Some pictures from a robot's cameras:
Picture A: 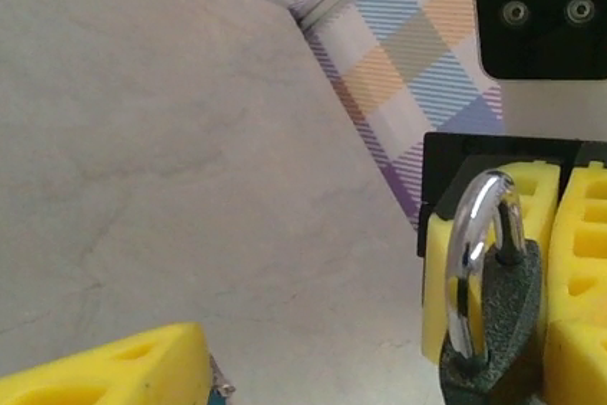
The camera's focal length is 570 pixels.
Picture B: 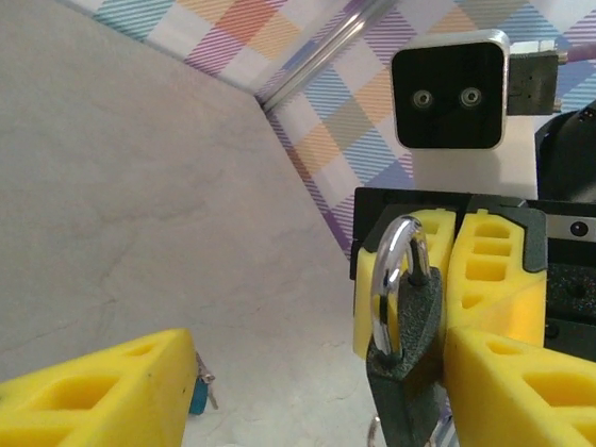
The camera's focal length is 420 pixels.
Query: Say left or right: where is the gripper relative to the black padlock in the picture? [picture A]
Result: left
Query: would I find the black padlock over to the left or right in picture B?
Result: right
